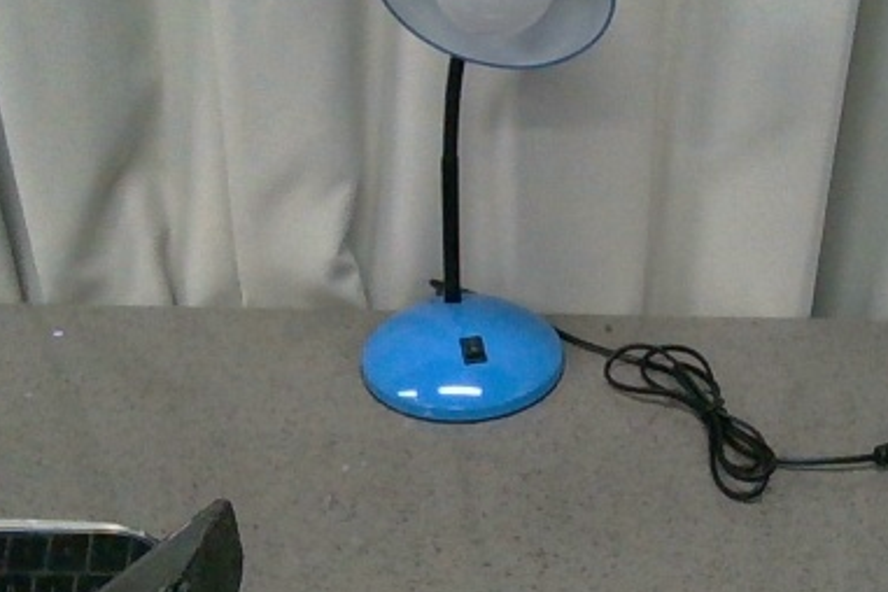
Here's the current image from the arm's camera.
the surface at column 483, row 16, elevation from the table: 10 inches
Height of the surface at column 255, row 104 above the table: 7 inches
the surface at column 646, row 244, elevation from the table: 2 inches
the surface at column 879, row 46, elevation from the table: 8 inches
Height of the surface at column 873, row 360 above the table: 0 inches
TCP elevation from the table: 11 inches
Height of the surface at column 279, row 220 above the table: 3 inches
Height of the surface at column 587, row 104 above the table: 6 inches
